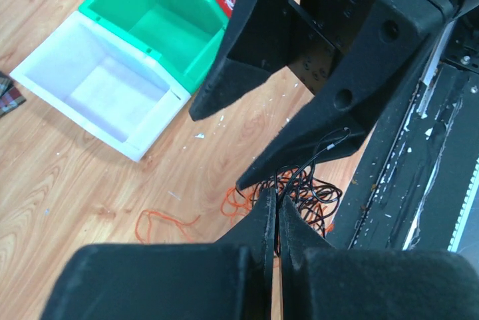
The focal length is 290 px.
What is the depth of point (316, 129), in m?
0.137
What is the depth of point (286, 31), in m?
0.176
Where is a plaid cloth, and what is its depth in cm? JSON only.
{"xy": [8, 99], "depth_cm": 42.8}
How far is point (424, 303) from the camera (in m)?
0.031
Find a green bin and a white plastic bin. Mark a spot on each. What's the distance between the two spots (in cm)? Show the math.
Green bin: pixel (172, 28), depth ≈ 46.8 cm
White plastic bin: pixel (108, 86), depth ≈ 44.0 cm
Offset in the image plane ≈ 13.6 cm
Depth offset = 46.8 - 44.0 = 2.8 cm
Straight-line distance = √(offset in the image plane² + depth offset²) = √(13.6² + 2.8²) = 13.9 cm
